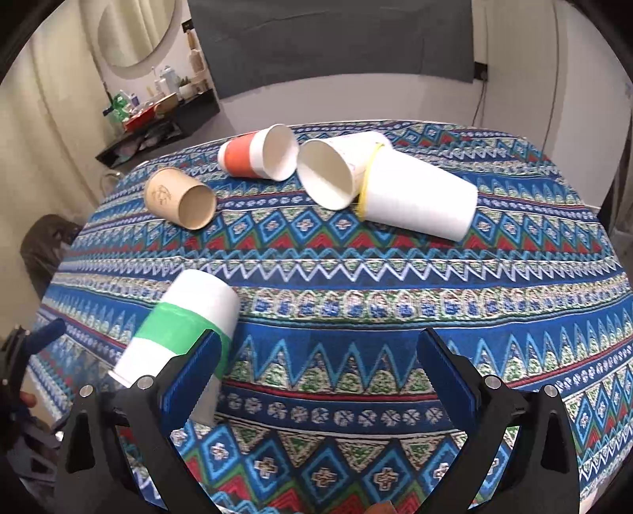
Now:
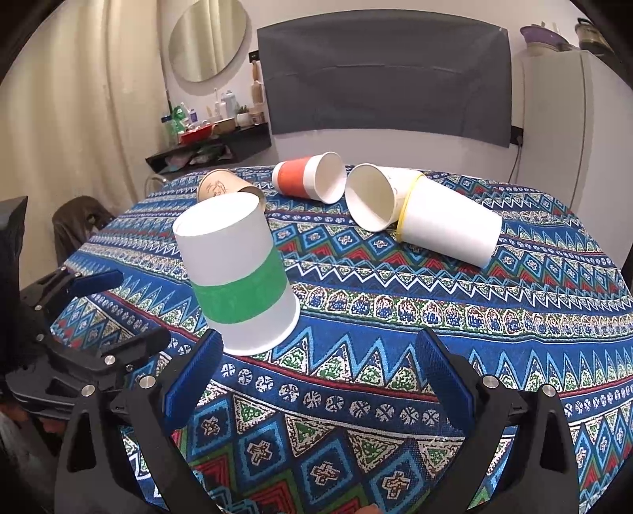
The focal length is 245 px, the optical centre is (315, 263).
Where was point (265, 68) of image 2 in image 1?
[200, 35]
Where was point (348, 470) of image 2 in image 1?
[343, 472]
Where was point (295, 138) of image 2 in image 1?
[243, 99]
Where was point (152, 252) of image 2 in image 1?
[117, 273]
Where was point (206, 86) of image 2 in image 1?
[143, 67]
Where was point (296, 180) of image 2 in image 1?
[243, 162]
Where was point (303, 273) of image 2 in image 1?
[266, 276]
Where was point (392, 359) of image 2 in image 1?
[369, 363]
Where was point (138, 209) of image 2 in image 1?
[96, 221]
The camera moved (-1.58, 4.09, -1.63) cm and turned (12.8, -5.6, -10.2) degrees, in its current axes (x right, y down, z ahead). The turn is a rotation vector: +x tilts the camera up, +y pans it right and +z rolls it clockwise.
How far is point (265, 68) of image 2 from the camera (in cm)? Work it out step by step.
Match in image 1: (200, 35)
Lens distortion: too large to triangulate
Depth: about 87.4 cm
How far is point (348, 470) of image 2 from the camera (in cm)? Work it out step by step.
Match in image 1: (343, 472)
Lens distortion: too large to triangulate
Depth: about 9.0 cm
